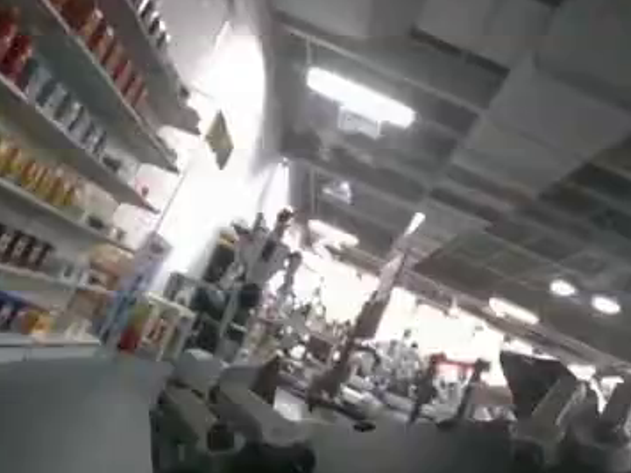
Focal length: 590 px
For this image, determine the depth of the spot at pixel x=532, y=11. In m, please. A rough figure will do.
~4.42m
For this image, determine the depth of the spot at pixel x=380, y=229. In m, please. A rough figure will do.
~10.51m
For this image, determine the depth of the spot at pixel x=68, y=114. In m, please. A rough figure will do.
~2.75m
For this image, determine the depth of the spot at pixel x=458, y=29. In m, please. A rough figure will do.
~5.21m
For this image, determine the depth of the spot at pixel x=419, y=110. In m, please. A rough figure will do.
~7.28m
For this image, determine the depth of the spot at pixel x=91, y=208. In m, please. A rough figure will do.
~3.91m
